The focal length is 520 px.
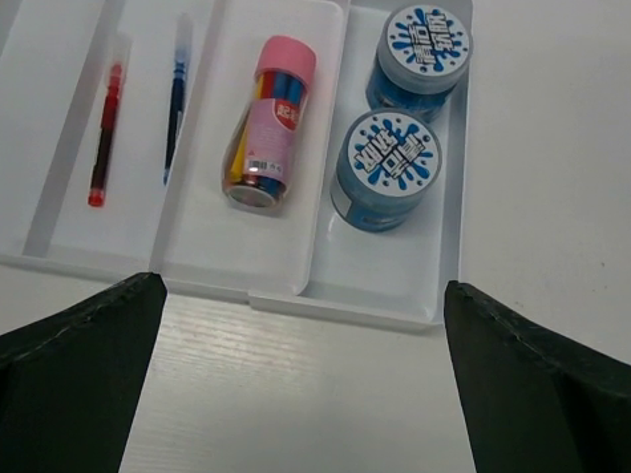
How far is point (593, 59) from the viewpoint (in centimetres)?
44.7

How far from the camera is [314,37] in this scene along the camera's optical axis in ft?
1.397

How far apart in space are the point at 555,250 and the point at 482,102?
13.3 cm

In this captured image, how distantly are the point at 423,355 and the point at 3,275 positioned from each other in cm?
29.4

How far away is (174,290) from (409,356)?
0.169m

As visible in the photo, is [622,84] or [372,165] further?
[622,84]

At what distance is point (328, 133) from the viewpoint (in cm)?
39.2

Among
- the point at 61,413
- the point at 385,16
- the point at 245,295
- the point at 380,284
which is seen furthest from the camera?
the point at 385,16

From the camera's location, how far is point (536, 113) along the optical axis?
427 millimetres

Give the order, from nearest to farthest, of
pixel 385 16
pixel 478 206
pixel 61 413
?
1. pixel 61 413
2. pixel 478 206
3. pixel 385 16

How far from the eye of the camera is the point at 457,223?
1.245 ft

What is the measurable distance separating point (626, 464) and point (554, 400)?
18 mm

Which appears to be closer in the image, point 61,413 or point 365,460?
point 61,413

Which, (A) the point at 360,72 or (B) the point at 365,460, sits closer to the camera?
(B) the point at 365,460

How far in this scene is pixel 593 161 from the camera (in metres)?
0.419

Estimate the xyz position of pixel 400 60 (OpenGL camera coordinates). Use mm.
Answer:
(57, 118, -347)

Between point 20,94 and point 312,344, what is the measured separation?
0.287 metres

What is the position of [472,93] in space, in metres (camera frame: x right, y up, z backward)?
(0.130, 0.118, -0.428)

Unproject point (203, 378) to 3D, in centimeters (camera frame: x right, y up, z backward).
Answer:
(-7.4, -9.4, -34.8)

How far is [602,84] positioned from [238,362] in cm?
37.9

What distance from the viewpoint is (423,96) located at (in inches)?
14.37

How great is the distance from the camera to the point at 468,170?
40.7 centimetres

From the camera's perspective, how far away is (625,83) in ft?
1.455
